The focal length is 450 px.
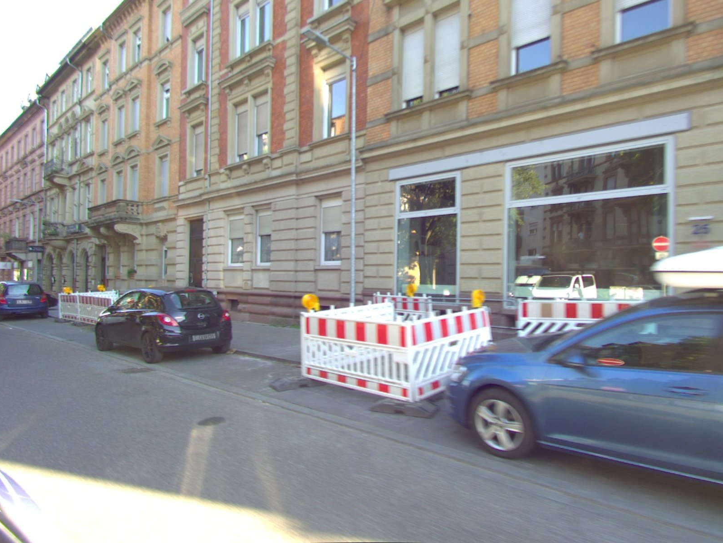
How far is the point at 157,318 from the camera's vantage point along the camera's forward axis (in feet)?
28.7

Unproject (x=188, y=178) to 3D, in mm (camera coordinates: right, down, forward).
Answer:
(-7269, -3768, 19102)

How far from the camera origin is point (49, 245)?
30141mm

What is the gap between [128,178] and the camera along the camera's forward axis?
23016 mm

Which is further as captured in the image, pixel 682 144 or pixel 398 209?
pixel 398 209

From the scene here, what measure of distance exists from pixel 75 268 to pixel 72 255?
5.41 ft

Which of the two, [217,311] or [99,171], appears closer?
[217,311]

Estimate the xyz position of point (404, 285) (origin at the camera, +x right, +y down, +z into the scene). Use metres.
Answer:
(1.08, 0.34, 11.24)

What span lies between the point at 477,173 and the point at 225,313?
6131mm

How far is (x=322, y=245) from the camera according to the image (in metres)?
13.6

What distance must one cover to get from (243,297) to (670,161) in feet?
41.7

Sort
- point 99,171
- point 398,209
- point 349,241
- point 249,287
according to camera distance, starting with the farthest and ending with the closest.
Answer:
1. point 99,171
2. point 249,287
3. point 349,241
4. point 398,209

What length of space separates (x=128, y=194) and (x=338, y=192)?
1517 cm

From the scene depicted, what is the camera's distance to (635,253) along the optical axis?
480 inches

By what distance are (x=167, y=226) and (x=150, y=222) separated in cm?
161

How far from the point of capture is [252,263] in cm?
1563

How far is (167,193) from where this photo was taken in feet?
66.3

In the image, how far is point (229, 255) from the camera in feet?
55.7

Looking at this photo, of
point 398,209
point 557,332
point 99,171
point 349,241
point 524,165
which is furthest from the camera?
point 99,171

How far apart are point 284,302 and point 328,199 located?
3.42 metres

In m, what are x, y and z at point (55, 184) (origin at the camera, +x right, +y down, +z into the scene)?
(-19.84, -5.47, 29.70)

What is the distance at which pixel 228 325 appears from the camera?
9653 mm
